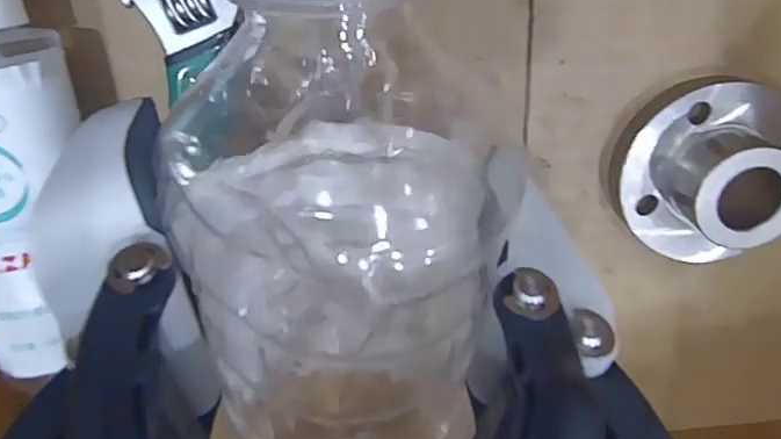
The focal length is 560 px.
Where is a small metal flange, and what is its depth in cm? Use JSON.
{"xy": [710, 178], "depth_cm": 14.2}
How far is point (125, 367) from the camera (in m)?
0.08
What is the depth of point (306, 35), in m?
0.09
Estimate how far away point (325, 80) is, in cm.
8.7
